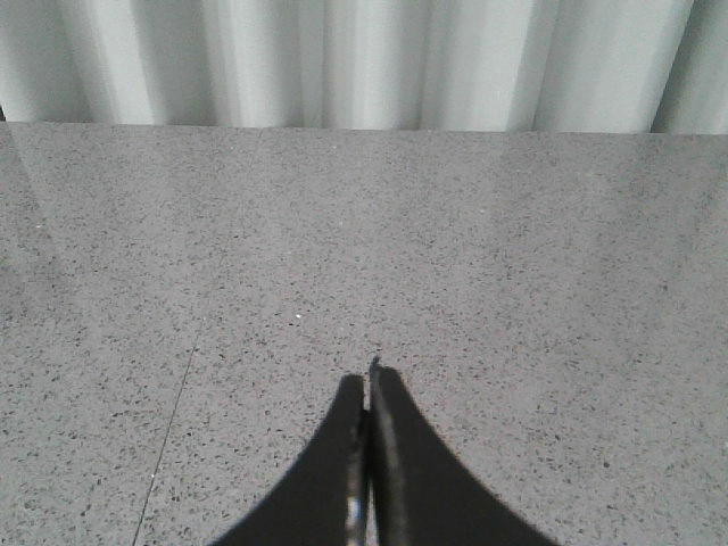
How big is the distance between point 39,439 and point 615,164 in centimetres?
54.8

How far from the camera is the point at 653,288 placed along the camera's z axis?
0.420 meters

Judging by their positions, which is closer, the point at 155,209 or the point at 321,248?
the point at 321,248

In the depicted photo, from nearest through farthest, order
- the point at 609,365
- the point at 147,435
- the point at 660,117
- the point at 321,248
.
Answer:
the point at 147,435 → the point at 609,365 → the point at 321,248 → the point at 660,117

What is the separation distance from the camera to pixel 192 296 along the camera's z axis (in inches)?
15.63

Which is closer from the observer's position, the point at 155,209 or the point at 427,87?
the point at 155,209

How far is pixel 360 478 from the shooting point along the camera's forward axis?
0.260 feet

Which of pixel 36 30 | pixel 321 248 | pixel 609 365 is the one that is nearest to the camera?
pixel 609 365

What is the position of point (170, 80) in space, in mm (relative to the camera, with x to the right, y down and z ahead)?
(-202, -191, 598)

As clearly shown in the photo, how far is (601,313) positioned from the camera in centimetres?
39.7

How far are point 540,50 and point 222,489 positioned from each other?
0.536m

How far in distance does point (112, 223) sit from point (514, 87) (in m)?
0.429

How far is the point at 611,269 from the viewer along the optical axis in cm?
43.7

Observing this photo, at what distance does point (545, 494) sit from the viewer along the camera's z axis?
0.287 metres

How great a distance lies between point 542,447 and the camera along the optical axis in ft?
1.013

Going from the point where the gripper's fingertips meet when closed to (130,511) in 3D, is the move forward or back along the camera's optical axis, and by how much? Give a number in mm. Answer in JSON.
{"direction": "forward", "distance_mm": 158}

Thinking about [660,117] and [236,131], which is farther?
[660,117]

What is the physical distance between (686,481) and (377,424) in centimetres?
27.9

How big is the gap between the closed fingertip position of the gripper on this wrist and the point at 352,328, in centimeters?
26.1

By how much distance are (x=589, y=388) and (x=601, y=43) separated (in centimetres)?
41.6

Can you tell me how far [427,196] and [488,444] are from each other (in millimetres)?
263

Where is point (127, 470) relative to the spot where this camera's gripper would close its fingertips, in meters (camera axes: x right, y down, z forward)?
(-0.123, 0.076, 0.174)

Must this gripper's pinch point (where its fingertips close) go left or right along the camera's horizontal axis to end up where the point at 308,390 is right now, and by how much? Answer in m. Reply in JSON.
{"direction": "left", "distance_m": 0.034}

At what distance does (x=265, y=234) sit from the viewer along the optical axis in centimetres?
46.0

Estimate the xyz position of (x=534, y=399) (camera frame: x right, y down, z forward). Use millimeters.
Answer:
(103, 83, 334)

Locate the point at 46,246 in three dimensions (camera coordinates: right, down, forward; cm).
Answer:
(-24.4, -1.1, 44.0)

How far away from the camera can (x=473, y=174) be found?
0.552 meters
